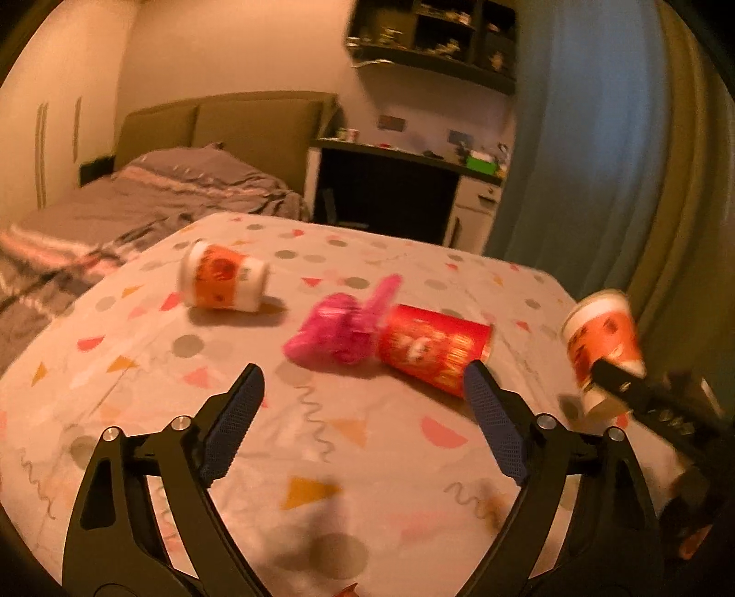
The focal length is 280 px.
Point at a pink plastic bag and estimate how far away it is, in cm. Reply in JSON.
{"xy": [340, 328], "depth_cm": 21.1}
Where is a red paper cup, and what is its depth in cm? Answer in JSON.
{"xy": [432, 347], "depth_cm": 19.6}
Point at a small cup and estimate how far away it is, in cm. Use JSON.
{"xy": [218, 276], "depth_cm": 23.2}
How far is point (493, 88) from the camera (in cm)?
129.3
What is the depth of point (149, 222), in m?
0.703
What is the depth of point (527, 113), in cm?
86.8
